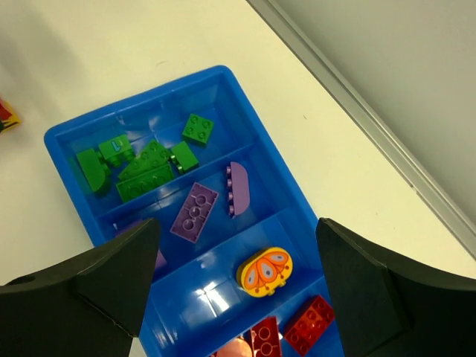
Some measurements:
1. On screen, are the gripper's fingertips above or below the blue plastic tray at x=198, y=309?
above
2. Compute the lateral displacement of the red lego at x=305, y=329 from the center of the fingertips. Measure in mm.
right 73 mm
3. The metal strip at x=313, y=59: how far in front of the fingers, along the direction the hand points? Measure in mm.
363 mm
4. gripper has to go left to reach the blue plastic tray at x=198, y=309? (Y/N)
Y
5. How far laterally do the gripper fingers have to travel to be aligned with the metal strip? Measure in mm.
right 116 mm
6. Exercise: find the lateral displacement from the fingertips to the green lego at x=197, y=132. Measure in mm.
left 52 mm
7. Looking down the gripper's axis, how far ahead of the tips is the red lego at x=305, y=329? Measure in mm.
8 mm
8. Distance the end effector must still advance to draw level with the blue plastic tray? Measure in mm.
27 mm
